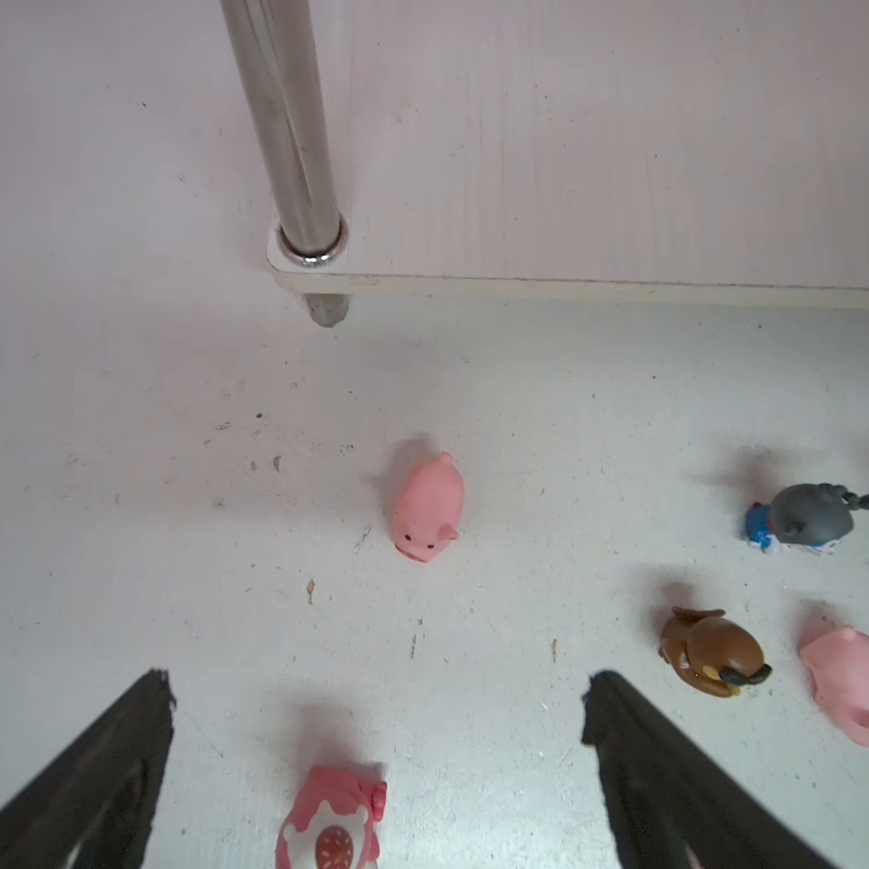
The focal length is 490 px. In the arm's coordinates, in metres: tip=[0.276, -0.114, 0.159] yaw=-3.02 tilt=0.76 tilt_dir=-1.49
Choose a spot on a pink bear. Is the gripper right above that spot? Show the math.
Pink bear: pixel (332, 824)
Where the gripper would land: (365, 628)
Gap right in the picture ≈ -0.012 m
Gap up in the picture ≈ -0.059 m
Picture right, in the arm's axes = (cos(yaw), sin(yaw)) = (cos(-3.02), sin(-3.02)) = (-0.993, -0.121)
Picture up, in the arm's axes = (-sin(yaw), cos(yaw)) = (0.121, -0.993)
Move = gap right × picture right + gap up × picture up = -0.012 × (-0.993, -0.121) + (-0.059) × (0.121, -0.993) = (0.005, 0.060) m
Goal = tip + move = (0.276, -0.114) + (0.005, 0.060) = (0.281, -0.054) m
Distance to move = √(0.005² + 0.060²) = 0.060 m
Lined up (within 0.02 m)? 0.060 ≥ 0.02, so no
